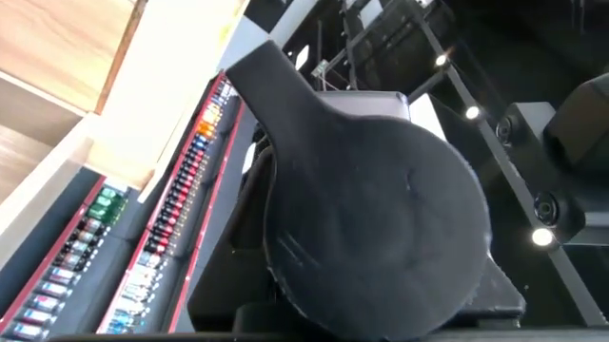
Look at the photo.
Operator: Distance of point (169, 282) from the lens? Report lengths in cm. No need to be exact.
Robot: Roughly 234 cm.
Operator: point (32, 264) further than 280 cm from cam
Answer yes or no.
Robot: No.
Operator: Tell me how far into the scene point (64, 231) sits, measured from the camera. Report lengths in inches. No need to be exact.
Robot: Roughly 81 in.
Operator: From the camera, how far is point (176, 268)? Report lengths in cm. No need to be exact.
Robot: Roughly 242 cm.
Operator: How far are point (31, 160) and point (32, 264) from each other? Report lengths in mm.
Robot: Roughly 1675 mm.
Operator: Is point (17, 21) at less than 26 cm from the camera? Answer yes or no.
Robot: No.
